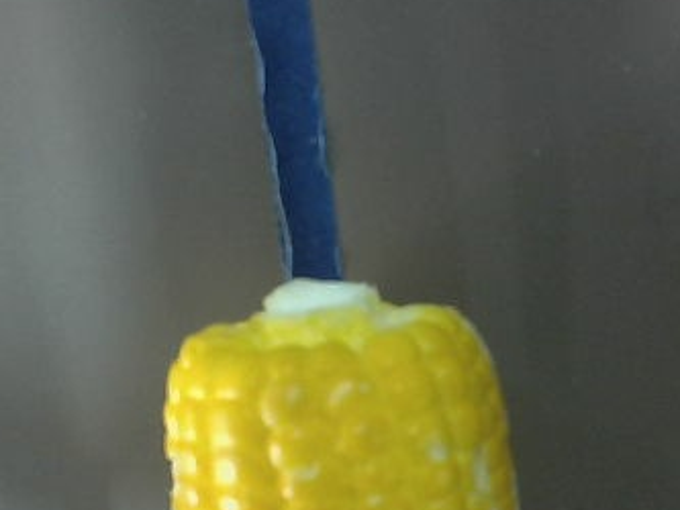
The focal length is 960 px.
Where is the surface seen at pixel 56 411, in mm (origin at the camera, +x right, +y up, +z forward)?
(-56, -31, 183)

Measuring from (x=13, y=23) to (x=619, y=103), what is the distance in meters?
0.11

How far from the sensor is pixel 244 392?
13.6 centimetres

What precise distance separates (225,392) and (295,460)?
0.046ft

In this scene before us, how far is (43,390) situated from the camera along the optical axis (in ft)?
0.60

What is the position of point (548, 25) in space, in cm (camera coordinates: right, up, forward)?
(3.7, 4.1, 17.5)

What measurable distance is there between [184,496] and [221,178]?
62 mm

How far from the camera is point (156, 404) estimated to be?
0.18 m

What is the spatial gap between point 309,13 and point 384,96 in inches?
0.79

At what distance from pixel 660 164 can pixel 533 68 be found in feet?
0.10

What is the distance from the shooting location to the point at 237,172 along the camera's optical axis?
0.581 feet

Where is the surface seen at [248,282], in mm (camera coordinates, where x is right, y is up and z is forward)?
(-17, -5, 180)

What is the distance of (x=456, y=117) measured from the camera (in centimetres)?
17.7

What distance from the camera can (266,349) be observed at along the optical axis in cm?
14.1

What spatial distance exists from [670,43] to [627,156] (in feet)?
0.07

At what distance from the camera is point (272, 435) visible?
5.29 inches

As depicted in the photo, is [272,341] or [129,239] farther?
[129,239]

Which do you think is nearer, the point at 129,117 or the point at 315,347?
the point at 315,347

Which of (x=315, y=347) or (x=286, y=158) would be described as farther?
(x=286, y=158)

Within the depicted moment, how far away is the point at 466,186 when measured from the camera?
17.9 centimetres

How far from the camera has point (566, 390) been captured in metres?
0.18
